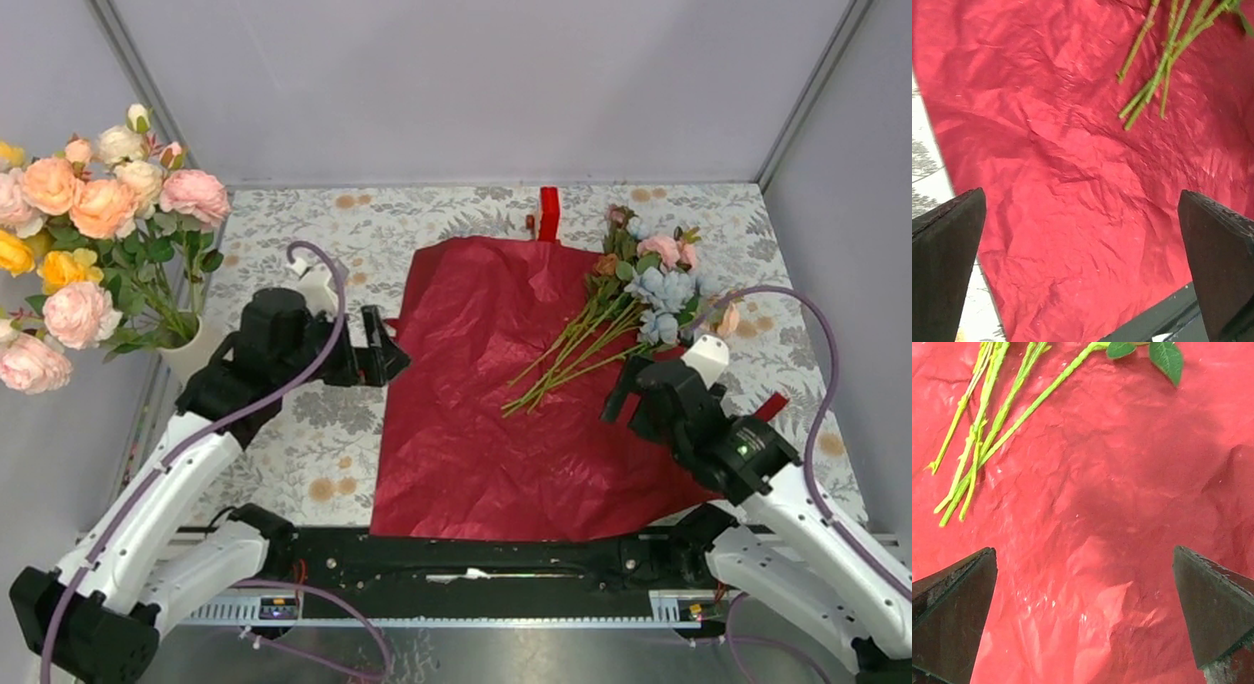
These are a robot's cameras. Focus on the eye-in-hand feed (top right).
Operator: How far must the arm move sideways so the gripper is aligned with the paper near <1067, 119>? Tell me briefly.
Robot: Maybe 2.0 cm left.
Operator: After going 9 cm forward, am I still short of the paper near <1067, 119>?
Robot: Yes
